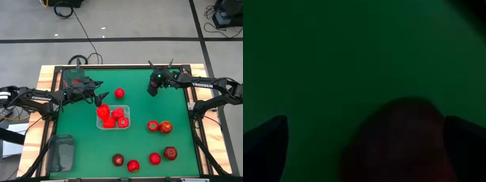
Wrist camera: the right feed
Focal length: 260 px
Let me know how far beyond point (381, 146) point (337, 116) sits along the viewing direction. Use cm. Leave out the unit.

4.9

Let me know how far beyond the dark apple at pixel (400, 156) point (360, 35) sits along the viewing direction. Use cm. Leave out the unit.

7.5

Which is farther away in this picture, point (256, 101) or point (307, 4)?

point (307, 4)

Tell me the distance from the viewpoint to point (263, 31). Use cm. Leave out the unit.

20.5

Can you tell how far point (312, 16) is from the camera in cm? Leave out the unit.

21.5

Can you estimate how far point (307, 4) is from point (337, 116) in cm? Leave out the unit.

10.1

